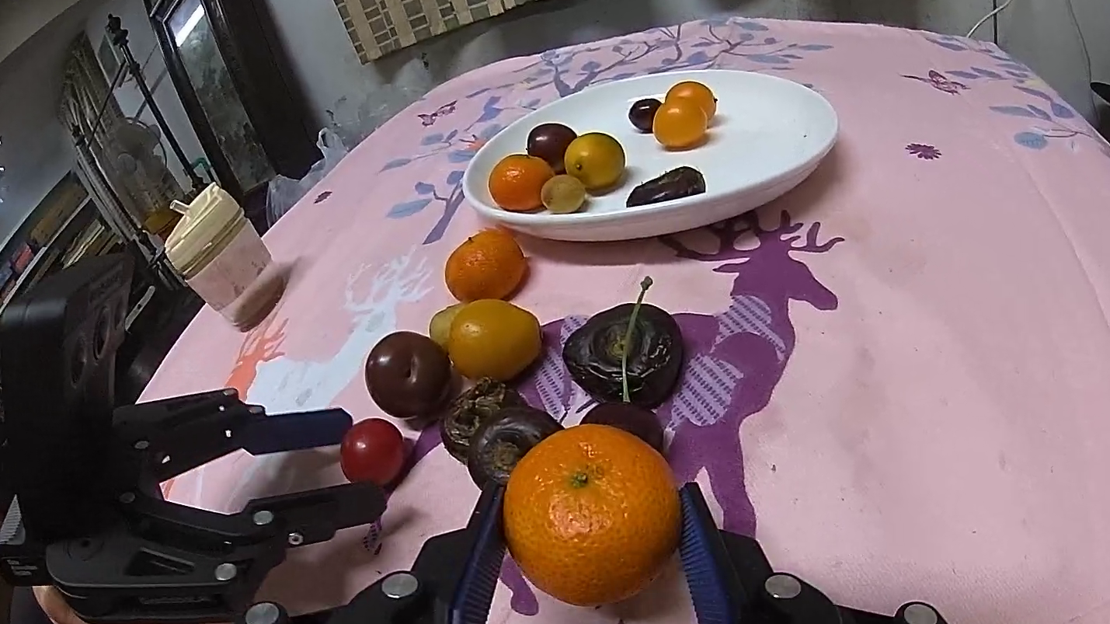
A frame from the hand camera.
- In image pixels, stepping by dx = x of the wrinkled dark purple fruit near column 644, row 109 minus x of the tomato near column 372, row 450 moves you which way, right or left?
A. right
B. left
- A.
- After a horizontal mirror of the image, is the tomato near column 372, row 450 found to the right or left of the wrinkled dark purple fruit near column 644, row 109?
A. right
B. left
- A.
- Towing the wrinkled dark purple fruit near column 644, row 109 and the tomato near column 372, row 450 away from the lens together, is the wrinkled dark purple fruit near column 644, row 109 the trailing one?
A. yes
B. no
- B.
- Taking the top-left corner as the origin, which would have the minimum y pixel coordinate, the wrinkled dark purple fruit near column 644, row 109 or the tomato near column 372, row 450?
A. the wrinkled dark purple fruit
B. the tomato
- A.
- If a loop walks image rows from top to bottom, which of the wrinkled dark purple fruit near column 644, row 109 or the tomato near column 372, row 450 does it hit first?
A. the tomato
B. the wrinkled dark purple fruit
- B.
